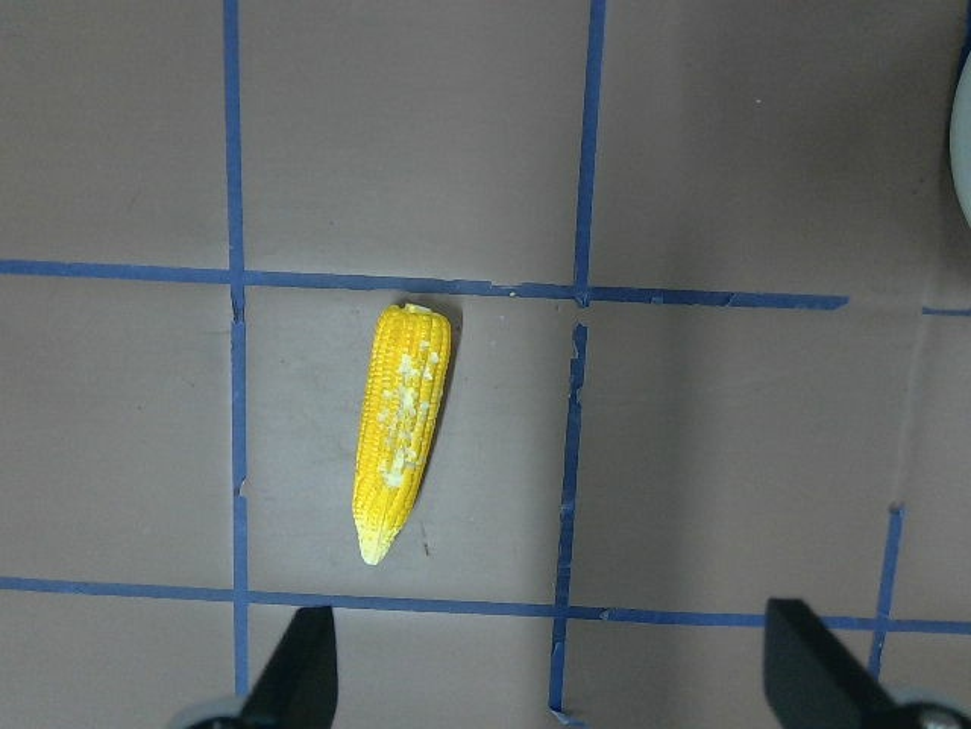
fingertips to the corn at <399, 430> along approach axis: 29.8 cm.
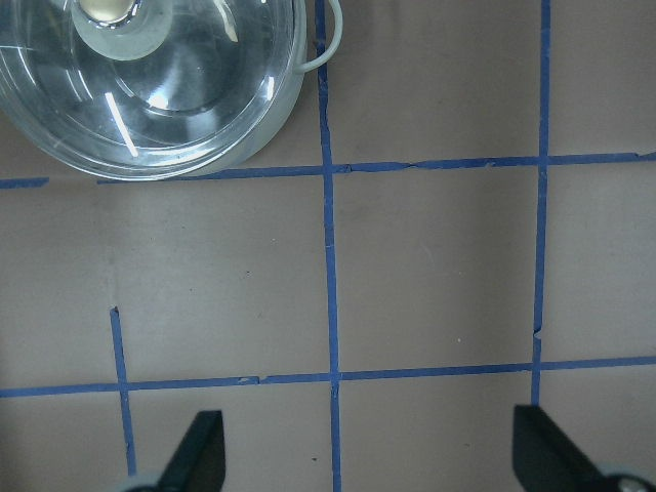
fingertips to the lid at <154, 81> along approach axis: 29.7 cm.
